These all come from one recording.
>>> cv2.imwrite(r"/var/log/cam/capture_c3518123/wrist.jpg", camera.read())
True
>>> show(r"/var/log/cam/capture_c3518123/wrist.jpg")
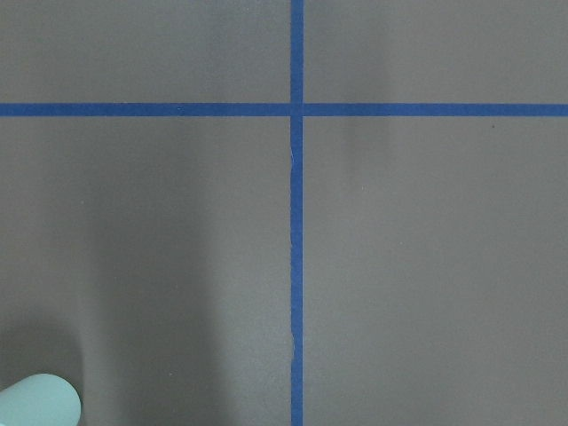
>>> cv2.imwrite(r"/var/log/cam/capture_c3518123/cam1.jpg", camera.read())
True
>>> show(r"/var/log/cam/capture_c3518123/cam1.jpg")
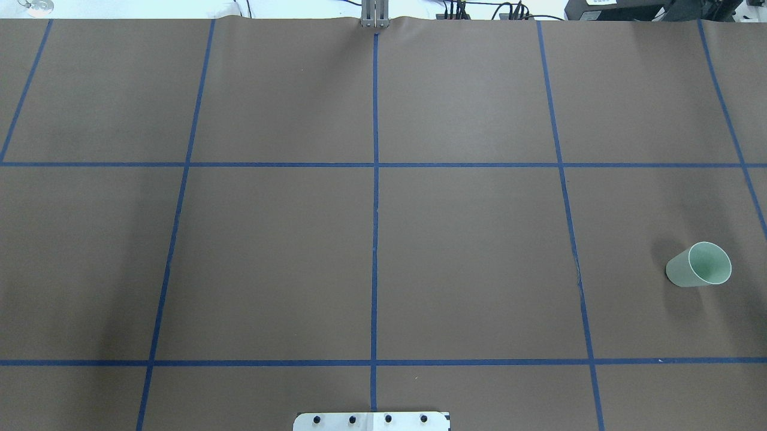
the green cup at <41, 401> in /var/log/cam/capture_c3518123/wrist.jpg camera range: 0.29 m
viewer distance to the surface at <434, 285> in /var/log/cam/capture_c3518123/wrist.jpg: 0.34 m
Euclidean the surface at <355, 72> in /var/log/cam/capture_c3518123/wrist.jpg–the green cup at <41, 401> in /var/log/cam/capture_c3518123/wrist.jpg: 0.34 m
